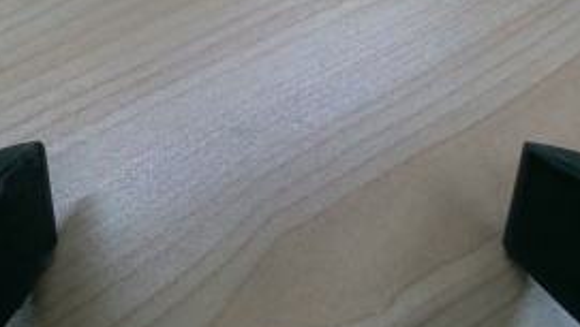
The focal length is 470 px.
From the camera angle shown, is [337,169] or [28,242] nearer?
[28,242]

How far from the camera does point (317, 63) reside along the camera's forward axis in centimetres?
11.8

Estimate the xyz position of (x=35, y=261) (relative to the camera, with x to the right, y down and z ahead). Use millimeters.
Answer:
(-45, 18, 79)

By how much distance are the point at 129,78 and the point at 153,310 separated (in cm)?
5.6

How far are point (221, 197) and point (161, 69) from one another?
0.122 feet

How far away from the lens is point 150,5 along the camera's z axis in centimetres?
12.0

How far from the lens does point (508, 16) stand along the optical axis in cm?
13.1

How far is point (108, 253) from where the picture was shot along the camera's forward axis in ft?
0.310

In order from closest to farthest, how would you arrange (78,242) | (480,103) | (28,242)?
1. (28,242)
2. (78,242)
3. (480,103)

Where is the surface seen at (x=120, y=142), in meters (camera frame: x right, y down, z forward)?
(-0.039, -0.005, 0.104)

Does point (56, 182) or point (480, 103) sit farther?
point (480, 103)

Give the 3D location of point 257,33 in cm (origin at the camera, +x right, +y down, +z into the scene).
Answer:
(-0.9, -3.4, 12.0)

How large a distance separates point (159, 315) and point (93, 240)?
0.021 meters

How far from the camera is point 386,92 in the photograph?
0.385 ft

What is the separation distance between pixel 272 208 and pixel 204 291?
0.023 metres

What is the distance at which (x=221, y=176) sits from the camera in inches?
4.10

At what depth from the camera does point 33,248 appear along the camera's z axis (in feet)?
0.247

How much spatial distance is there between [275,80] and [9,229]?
0.226ft

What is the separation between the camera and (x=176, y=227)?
3.87 inches

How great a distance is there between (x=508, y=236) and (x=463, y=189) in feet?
0.042

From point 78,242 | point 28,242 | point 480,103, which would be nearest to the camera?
point 28,242

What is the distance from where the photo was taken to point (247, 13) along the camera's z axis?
12.2 centimetres

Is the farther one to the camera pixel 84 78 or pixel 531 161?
pixel 84 78
